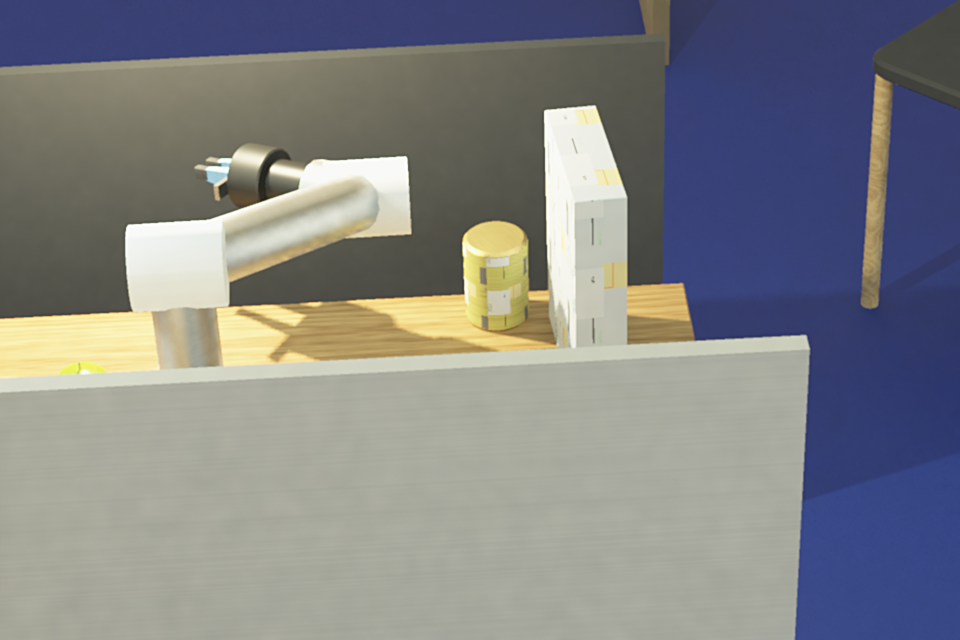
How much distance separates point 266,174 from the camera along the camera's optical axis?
2882 millimetres

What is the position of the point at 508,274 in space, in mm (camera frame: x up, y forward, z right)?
(52, 2920, 33)

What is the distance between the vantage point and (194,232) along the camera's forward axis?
2492 mm

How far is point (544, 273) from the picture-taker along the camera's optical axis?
3404 mm

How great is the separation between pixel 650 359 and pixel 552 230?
77.0cm

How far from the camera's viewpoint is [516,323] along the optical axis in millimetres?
2965

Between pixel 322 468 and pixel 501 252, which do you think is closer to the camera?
pixel 322 468

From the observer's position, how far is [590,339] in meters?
2.772

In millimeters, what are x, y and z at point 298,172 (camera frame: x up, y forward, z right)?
(166, 2863, -205)

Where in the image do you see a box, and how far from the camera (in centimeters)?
[585, 232], 269.2 centimeters

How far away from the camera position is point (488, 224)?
2953 millimetres

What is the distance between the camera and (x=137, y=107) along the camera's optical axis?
323.0cm

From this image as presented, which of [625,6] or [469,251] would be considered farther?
[625,6]

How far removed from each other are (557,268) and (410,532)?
2.333 ft

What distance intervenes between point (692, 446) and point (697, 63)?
274.8 centimetres

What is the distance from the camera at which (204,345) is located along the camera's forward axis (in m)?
2.550

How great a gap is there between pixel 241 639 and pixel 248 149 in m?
0.788
